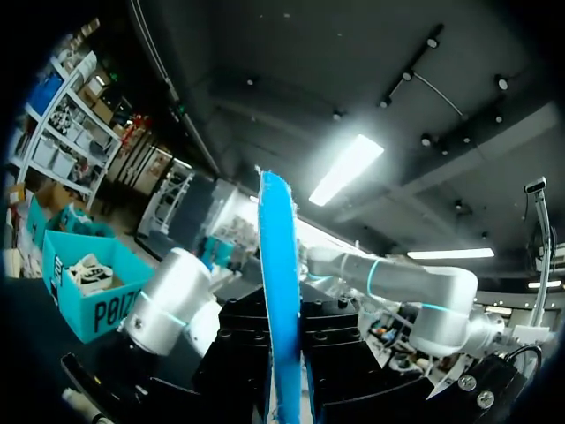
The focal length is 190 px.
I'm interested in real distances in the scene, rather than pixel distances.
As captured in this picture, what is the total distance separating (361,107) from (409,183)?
141.2cm

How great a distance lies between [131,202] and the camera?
2821 mm

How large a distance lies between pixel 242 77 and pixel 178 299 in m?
3.325

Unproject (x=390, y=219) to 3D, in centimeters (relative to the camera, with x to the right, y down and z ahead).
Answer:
(254.5, 1.4, 428.1)

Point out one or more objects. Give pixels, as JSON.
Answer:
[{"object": "insole", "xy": [281, 301]}]

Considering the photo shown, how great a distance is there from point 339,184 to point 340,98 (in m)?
1.273

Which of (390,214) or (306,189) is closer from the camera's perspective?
(390,214)

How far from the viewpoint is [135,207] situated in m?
3.011

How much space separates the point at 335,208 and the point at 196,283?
18.080 ft

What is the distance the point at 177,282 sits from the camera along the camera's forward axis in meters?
0.248

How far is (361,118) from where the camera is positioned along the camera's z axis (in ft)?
7.438

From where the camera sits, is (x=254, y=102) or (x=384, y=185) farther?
(x=384, y=185)

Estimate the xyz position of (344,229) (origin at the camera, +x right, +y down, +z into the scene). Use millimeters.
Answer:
(1830, 349, 6150)

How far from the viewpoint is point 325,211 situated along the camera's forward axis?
6.082 meters

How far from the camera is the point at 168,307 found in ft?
0.717

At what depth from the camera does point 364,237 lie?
19.995 ft

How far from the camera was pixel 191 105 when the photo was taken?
9.103ft

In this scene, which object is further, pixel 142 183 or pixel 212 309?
pixel 142 183
